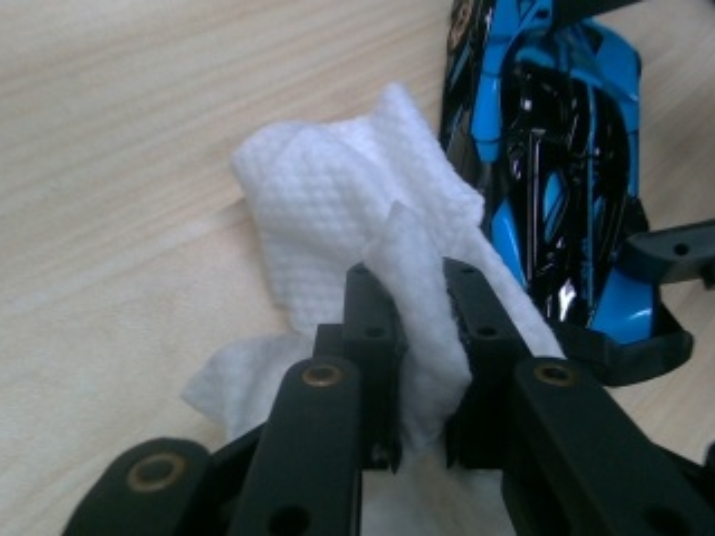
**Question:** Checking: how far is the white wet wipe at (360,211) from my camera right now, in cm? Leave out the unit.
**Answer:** 10

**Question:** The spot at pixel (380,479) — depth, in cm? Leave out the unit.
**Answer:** 9

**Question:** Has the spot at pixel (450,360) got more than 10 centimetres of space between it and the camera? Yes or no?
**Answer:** no

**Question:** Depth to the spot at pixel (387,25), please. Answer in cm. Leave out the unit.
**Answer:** 17

